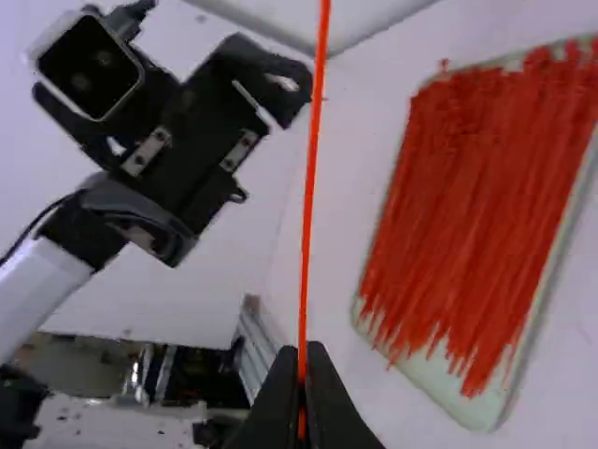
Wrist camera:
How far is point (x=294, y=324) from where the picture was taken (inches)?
28.8

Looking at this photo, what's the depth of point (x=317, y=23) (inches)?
30.5

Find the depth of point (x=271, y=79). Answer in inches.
8.7

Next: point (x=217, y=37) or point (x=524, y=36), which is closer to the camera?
point (x=524, y=36)

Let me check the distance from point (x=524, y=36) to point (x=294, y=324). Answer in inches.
22.9

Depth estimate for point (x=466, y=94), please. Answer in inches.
17.2

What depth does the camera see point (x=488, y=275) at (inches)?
14.1

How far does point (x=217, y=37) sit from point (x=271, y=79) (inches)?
27.7

